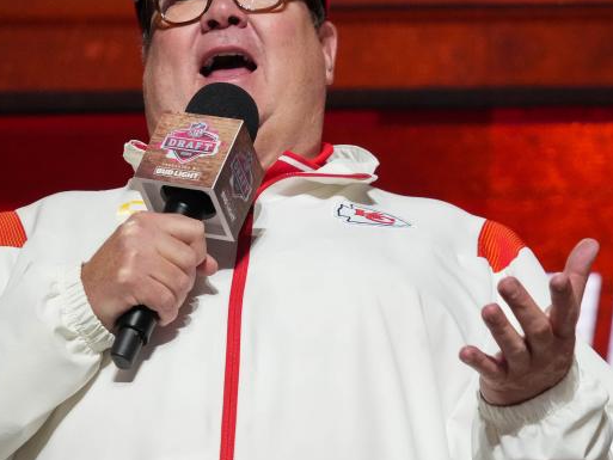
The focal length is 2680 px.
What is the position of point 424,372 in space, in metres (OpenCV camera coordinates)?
(0.15, 0.18, 3.33)

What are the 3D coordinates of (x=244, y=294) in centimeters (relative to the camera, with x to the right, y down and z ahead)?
(-8, 8, 336)

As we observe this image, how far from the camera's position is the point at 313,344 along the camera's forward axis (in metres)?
3.27

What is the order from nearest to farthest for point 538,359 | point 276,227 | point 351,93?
point 538,359 < point 276,227 < point 351,93

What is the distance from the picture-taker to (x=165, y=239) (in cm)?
303

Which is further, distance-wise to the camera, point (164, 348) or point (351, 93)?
point (351, 93)

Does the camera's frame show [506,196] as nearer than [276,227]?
No

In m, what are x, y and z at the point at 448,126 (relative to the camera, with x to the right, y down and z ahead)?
(0.37, -0.27, 6.91)

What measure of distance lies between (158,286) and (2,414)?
9.6 inches

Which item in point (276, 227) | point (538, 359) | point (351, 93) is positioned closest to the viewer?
point (538, 359)

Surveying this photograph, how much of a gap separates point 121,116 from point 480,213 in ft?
3.25

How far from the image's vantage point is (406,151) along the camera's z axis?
689cm

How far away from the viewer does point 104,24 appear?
22.2 feet

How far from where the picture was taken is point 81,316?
123 inches

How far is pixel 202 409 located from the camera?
3.17 meters

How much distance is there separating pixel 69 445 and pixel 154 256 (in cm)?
32

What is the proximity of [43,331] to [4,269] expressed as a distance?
0.57 m

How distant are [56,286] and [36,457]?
252 millimetres

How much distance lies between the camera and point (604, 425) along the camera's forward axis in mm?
3006

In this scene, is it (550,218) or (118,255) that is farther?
(550,218)

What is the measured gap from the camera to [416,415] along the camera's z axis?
3285 mm

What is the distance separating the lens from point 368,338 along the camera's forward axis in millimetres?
3285

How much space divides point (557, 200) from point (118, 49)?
117 centimetres
